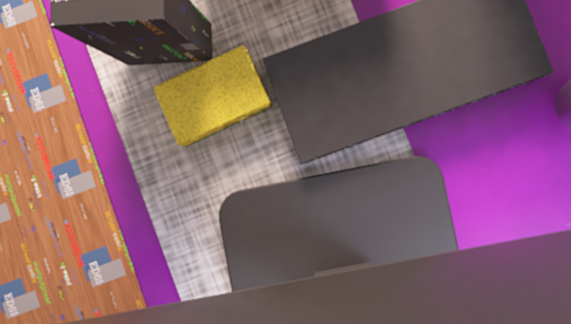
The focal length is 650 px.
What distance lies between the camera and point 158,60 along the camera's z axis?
62.9cm

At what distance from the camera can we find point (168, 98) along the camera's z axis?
620 millimetres

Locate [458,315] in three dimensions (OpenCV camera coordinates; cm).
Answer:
(8.1, 7.1, 30.2)

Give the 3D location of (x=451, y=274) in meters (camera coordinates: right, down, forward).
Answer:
(0.105, 0.071, 0.410)

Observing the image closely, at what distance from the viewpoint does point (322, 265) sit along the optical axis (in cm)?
61.8

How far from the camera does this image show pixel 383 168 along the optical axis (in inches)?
24.18

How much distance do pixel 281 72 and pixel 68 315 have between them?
0.903 m

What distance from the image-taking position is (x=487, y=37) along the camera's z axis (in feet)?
1.946

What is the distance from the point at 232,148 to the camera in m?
0.639

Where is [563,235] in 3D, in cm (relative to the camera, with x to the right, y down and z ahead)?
(20.6, 5.4, 47.7)

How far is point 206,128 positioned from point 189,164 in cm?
4.9

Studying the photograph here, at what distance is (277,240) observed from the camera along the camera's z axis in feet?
2.043

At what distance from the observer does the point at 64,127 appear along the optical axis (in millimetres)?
1317

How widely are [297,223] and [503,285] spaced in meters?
0.295

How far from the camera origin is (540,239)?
47.9 centimetres
